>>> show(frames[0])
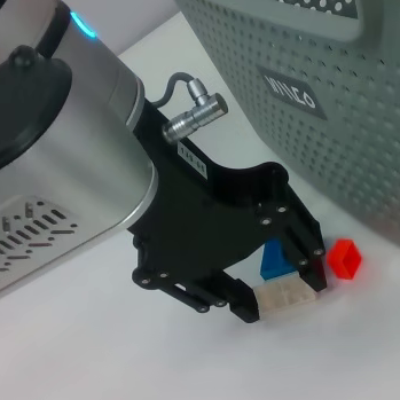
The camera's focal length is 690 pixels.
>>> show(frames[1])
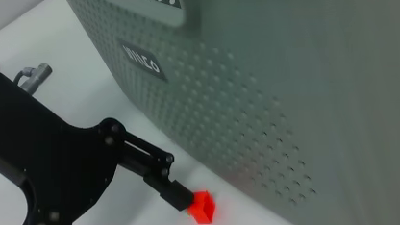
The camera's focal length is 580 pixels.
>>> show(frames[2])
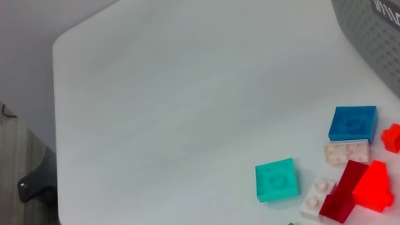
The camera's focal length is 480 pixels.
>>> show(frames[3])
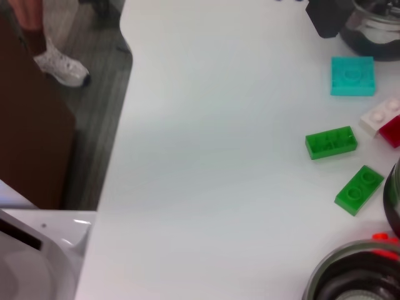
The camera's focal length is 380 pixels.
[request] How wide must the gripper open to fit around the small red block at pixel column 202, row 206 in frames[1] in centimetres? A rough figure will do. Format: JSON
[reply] {"result_cm": 2}
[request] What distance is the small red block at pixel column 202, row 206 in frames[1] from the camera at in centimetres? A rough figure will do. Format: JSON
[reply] {"result_cm": 38}
